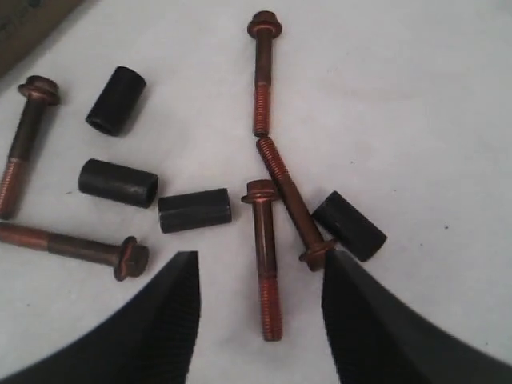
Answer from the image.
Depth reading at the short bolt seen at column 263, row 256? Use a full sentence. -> The short bolt seen at column 263, row 256 lies at roughly 0.201m from the camera.
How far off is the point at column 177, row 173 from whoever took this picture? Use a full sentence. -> The point at column 177, row 173 is at a depth of 0.225m.
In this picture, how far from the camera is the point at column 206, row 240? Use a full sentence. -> The range from the camera to the point at column 206, row 240 is 0.214m.
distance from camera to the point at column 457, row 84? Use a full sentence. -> The depth of the point at column 457, row 84 is 0.256m.
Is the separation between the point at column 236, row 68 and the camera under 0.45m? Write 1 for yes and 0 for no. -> 1
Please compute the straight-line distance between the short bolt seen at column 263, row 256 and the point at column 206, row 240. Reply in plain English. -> Straight-line distance, the short bolt seen at column 263, row 256 to the point at column 206, row 240: 0.034m.
